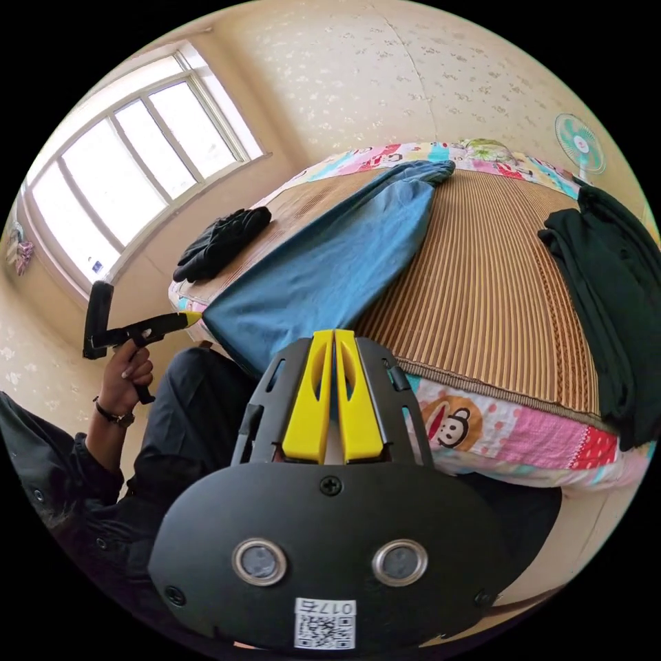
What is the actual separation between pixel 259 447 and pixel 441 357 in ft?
0.529

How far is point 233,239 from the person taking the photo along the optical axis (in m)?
0.435

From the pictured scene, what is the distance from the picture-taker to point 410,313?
19.3 centimetres

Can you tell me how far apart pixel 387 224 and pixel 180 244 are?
45.28 inches

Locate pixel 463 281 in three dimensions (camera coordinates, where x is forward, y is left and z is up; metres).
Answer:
(0.192, -0.158, 0.067)

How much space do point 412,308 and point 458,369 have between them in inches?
3.14

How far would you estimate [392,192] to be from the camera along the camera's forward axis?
29.7 centimetres

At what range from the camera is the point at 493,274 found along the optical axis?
0.182 meters

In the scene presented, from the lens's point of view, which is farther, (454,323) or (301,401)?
(454,323)

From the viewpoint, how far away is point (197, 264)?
1.322 feet

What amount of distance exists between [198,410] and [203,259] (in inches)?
13.72

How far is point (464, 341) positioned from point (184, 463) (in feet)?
1.272

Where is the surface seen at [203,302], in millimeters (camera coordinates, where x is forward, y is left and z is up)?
(379, 290, 80)

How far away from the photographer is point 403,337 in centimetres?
18.2

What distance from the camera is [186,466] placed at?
0.638 ft

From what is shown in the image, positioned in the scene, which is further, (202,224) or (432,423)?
(202,224)

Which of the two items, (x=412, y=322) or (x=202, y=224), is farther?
(x=202, y=224)

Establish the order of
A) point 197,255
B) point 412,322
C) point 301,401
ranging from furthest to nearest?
point 197,255 → point 412,322 → point 301,401

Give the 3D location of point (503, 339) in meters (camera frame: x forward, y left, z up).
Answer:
(0.143, -0.168, -0.001)

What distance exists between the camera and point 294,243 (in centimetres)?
33.1

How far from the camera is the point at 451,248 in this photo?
22.5cm

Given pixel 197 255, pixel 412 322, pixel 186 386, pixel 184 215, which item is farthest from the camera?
pixel 184 215

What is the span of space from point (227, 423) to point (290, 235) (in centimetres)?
40.6
